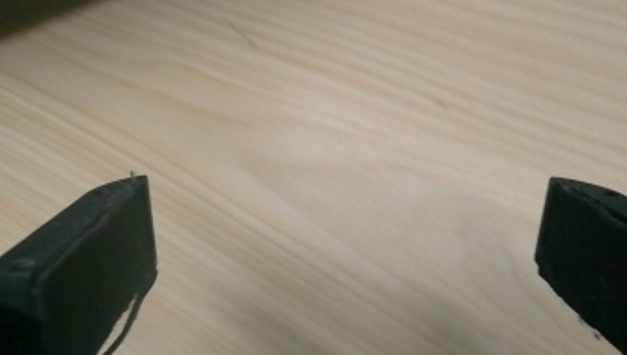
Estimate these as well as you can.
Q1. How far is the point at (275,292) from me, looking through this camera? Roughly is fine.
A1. 13 cm

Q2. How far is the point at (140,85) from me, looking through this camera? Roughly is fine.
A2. 17 cm

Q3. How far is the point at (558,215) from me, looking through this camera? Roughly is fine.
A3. 8 cm

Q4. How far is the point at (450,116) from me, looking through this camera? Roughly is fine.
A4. 16 cm

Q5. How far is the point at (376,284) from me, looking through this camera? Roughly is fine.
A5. 13 cm

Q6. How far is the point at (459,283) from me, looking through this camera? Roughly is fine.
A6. 13 cm

